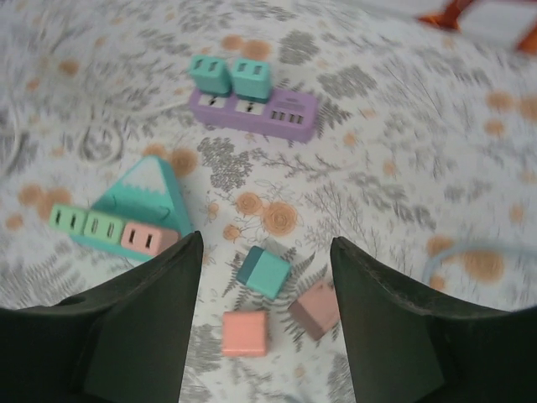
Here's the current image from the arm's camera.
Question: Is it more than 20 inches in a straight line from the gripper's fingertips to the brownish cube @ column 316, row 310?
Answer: no

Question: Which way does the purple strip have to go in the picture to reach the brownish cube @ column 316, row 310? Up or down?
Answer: down

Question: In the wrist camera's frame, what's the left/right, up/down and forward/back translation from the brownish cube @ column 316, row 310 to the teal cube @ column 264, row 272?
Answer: left: 2.0 inches, up: 1.3 inches and forward: 0.7 inches

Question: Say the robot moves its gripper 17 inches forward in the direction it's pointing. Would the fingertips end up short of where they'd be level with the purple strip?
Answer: no

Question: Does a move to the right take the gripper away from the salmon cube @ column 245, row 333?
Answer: yes

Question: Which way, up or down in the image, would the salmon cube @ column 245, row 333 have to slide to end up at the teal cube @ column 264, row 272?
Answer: up

